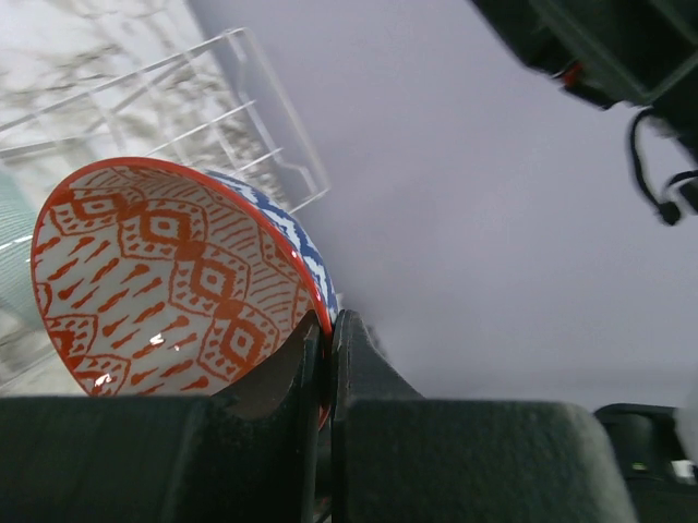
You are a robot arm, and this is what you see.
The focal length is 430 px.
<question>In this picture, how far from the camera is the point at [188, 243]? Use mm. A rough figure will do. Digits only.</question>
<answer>178</answer>
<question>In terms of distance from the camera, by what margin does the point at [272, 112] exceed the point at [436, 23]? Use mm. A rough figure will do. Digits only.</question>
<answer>128</answer>
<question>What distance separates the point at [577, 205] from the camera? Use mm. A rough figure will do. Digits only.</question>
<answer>587</answer>
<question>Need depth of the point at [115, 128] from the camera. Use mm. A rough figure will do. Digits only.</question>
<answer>465</answer>
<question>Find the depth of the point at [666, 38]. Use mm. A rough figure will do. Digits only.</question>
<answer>153</answer>
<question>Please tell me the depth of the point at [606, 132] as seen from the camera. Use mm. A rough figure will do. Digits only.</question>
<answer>536</answer>
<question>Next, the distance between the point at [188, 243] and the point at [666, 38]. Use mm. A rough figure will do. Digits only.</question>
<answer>197</answer>
